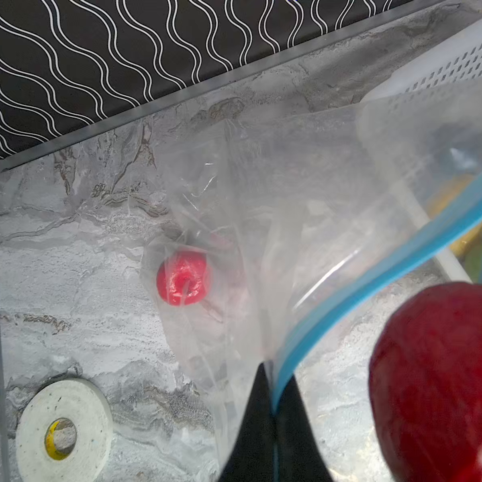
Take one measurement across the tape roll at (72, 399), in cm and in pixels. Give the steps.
Physical size ≈ 12.0 cm
Opposite edges: (17, 430), (112, 430)
Apparent size = 112 - 17 = 95 px
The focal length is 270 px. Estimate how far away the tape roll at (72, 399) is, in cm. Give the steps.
Depth = focal length · physical size / apparent size = 270 · 12.0 / 95 = 34.1 cm
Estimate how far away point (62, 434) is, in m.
0.33
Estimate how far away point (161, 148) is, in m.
0.40
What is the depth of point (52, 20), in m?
0.31
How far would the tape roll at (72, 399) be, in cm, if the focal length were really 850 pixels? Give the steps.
Depth = focal length · physical size / apparent size = 850 · 12.0 / 95 = 107.4 cm
